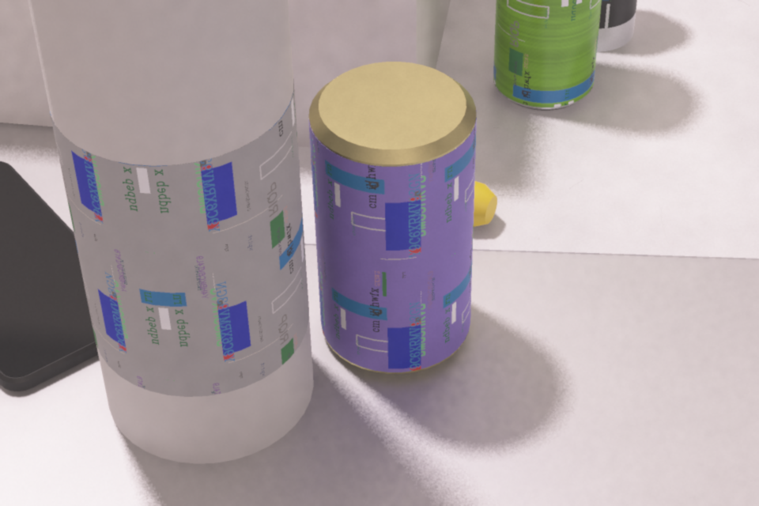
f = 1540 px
Range to the can @ column 394, row 214?
Its depth is about 23.5 inches.

In this picture, how far from the camera is point column 123, row 322?
I'd say 22.9 inches.

how far away is point column 647, row 45 from the camera in this shot
33.2 inches.

